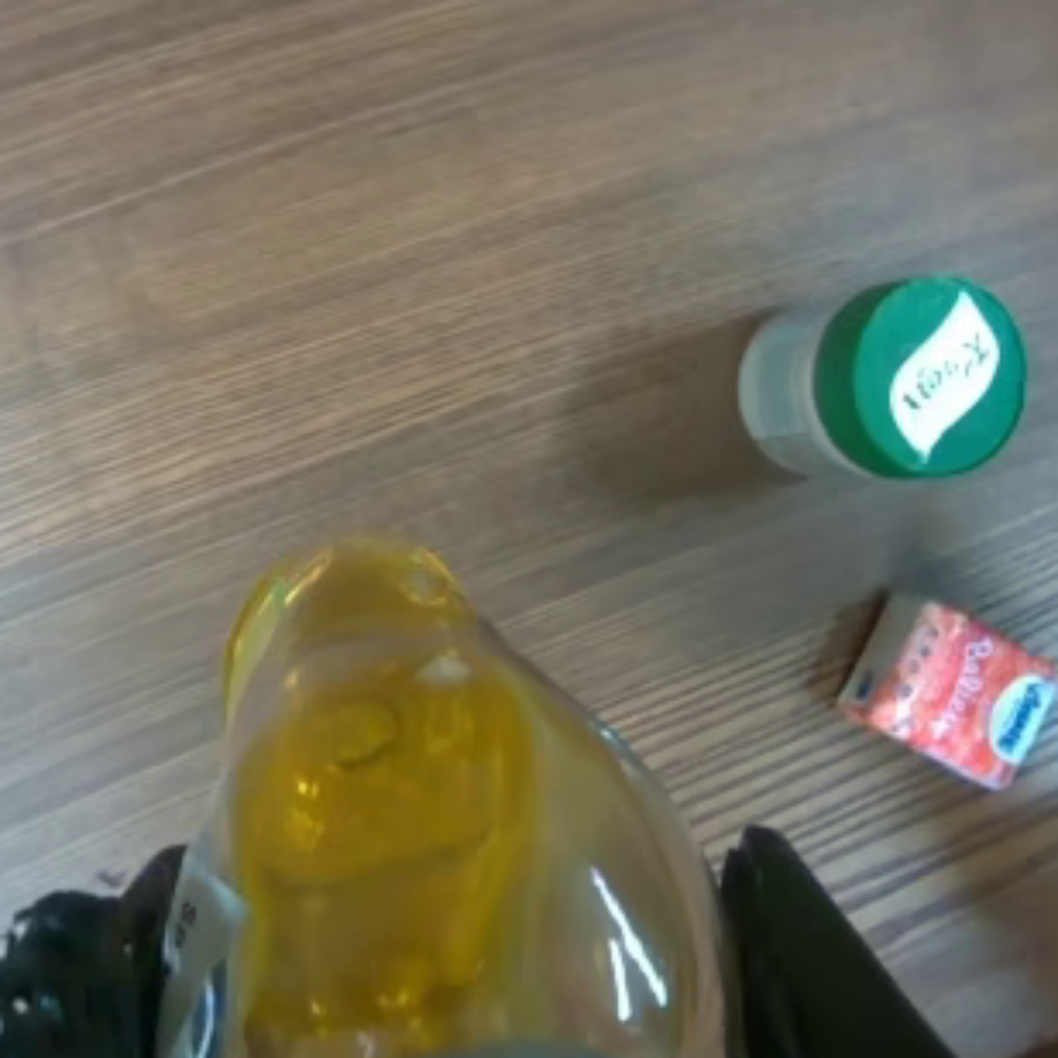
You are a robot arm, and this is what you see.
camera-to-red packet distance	42.4 centimetres
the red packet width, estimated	5.4 centimetres
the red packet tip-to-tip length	7.5 centimetres
